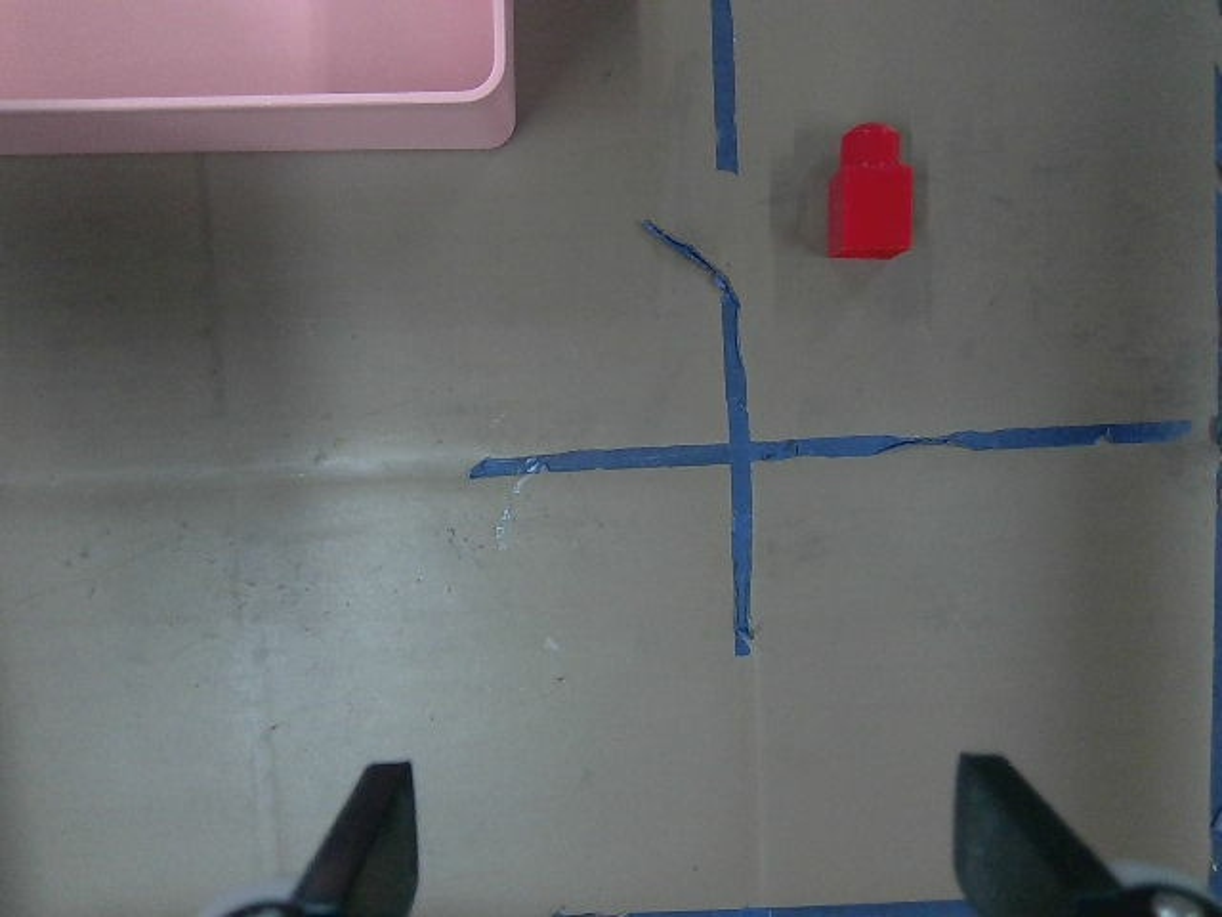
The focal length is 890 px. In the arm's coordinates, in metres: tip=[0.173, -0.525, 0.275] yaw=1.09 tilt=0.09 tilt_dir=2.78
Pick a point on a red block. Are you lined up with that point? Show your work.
Red block: pixel (871, 186)
Going straight down, the gripper lands at: (648, 564)
Offset right in the picture ≈ 0.101 m
Offset up in the picture ≈ 0.172 m
Picture right, in the arm's axes = (cos(yaw), sin(yaw)) = (cos(1.09), sin(1.09)) = (0.462, 0.887)
Picture up, in the arm's axes = (-sin(yaw), cos(yaw)) = (-0.887, 0.462)
Move = offset right · picture right + offset up · picture up = 0.101 · (0.462, 0.887) + 0.172 · (-0.887, 0.462) = (-0.106, 0.169) m
New position = tip + move = (0.173, -0.525) + (-0.106, 0.169) = (0.067, -0.356) m
Distance to move = √((-0.106)² + 0.169²) = 0.199 m
Lined up (within 0.02 m)? 0.199 ≥ 0.02, so no
